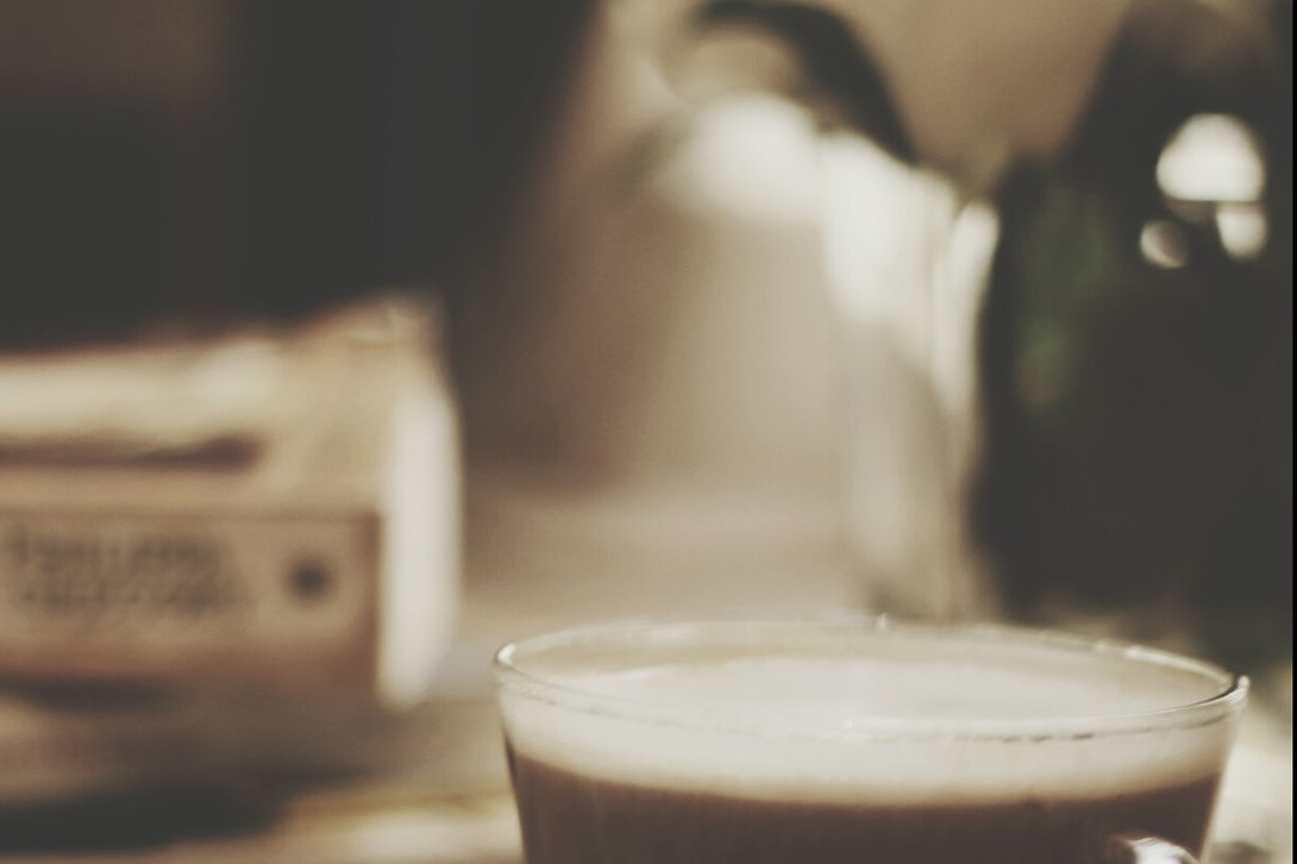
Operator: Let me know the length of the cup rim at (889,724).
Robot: It comes to about 4.0 in.
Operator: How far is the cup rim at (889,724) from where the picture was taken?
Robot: Roughly 15.2 in.
